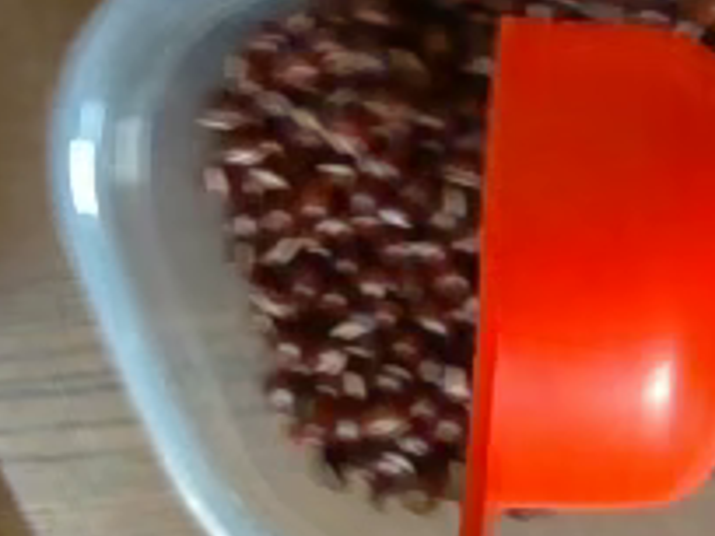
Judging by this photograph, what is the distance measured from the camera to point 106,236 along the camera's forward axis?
0.576 feet

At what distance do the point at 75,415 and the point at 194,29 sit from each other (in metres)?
0.155

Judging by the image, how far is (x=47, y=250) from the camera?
27.7 centimetres

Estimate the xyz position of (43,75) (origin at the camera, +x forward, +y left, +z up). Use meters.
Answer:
(0.258, 0.067, 0.042)

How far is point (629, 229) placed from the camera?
0.330 ft

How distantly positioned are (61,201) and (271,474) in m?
0.058

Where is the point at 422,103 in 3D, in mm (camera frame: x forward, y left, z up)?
(179, -11, 26)

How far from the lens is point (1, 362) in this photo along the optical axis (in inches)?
11.71

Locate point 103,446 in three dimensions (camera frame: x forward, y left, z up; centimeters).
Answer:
(29.7, 6.3, -4.5)

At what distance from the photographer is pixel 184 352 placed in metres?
0.185

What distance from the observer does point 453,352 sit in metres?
0.191

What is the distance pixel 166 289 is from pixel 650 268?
0.100 metres

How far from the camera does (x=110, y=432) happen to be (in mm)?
294

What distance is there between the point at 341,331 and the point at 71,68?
6.1 centimetres

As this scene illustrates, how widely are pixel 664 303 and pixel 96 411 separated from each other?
0.708 feet

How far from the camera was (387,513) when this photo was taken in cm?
19.8

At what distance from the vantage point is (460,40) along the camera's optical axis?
174 mm
